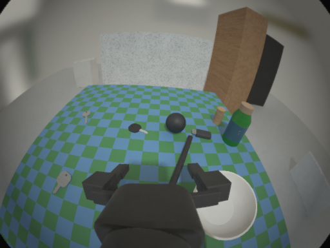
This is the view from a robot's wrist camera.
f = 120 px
What is the depth value of the bowl near 230,211? Use a full sentence.
The camera is separated from the bowl near 230,211 by 0.131 metres.

Distance, the cylinder near 218,115 to the key near 136,128? Use a full sentence.
The 3D distance between the cylinder near 218,115 and the key near 136,128 comes to 0.200 metres.

From where this photo was taken, how far away is the spot at pixel 189,85? Use a full sentence.
Relative to the camera, the spot at pixel 189,85 sits at a depth of 0.645 metres.

What's the 3D distance the ball near 175,123 to the plug near 202,133? Use a full sentence.
A string stretched from the ball near 175,123 to the plug near 202,133 would measure 0.066 metres.

Distance from camera to the plug near 202,133 minus distance to the marker near 181,161: what is it? Use a full sentence.
The distance from the camera to the plug near 202,133 exceeds that to the marker near 181,161 by 0.059 metres.

Checking: how far is the spot at pixel 146,95 from my camera right now? Use a full sentence.
The distance from the camera to the spot at pixel 146,95 is 0.391 metres.

distance from camera to the key near 136,128? Use a full sentence.
The picture puts the key near 136,128 at a depth of 0.258 metres.

The cylinder near 218,115 is it farther from camera than the bottle near 238,124?
Yes

